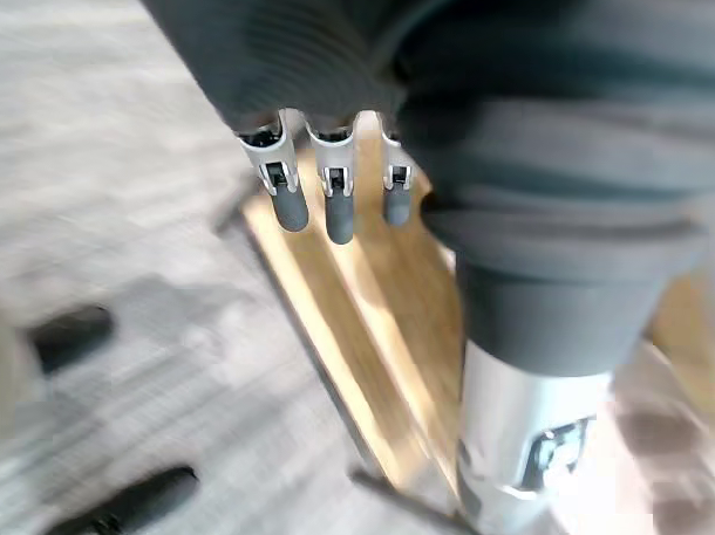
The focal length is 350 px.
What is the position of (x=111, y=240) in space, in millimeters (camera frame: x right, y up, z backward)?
(-352, 39, -513)

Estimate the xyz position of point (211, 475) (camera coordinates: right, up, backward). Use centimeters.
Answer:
(-22.0, -31.4, -52.2)

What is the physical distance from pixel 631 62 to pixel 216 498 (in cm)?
65.3

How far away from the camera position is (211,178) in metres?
0.605

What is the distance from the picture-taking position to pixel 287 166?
5.09 inches

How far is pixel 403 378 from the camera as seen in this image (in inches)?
16.55

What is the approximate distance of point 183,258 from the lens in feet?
1.831

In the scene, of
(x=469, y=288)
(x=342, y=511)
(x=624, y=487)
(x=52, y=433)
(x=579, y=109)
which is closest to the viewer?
(x=579, y=109)

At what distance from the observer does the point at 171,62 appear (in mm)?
612

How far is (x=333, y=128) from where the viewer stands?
0.091 meters

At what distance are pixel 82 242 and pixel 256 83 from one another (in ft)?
1.835

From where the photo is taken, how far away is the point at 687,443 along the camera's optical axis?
0.957 ft

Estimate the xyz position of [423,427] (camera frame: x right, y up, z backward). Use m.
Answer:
(0.082, -0.199, -0.428)

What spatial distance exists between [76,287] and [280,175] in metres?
0.498

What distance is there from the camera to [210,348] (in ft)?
1.818

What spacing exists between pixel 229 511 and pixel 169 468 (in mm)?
115

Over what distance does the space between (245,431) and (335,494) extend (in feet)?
0.704

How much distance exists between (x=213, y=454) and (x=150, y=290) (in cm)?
26.5

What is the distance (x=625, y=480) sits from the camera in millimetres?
275

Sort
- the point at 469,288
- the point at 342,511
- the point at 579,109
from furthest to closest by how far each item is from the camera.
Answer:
the point at 342,511
the point at 469,288
the point at 579,109

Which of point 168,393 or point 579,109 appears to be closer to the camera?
point 579,109

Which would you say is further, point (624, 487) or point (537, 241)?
point (624, 487)

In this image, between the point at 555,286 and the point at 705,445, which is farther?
the point at 705,445
